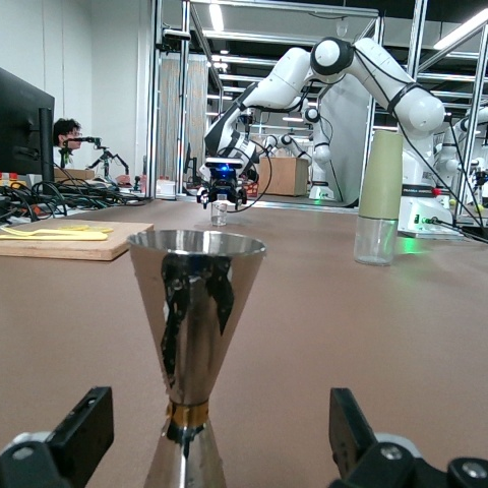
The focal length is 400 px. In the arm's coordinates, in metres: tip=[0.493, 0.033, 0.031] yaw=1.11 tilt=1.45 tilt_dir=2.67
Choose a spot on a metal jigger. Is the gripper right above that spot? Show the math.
Metal jigger: at (195, 275)
Spot straight below the gripper: (222, 397)
Error right in the image: about -0.008 m
Error up in the image: about -0.036 m (measured in the arm's xy plane; from this camera angle, the point appears above the landing spot)
Image right, in the arm's axes = (cos(yaw), sin(yaw)) = (cos(1.11), sin(1.11)) = (0.445, 0.896)
Image up, in the arm's axes = (-sin(yaw), cos(yaw)) = (-0.896, 0.445)
Move = error right * image right + error up * image up = -0.008 * (0.445, 0.896) + (-0.036) * (-0.896, 0.445) = (0.029, -0.023) m
New position = tip + move = (0.493, 0.033) + (0.029, -0.023) = (0.522, 0.010) m
Distance to move = sqrt(0.029^2 + (-0.023)^2) = 0.037 m
Lined up (within 0.02 m)? 0.037 >= 0.02, so no
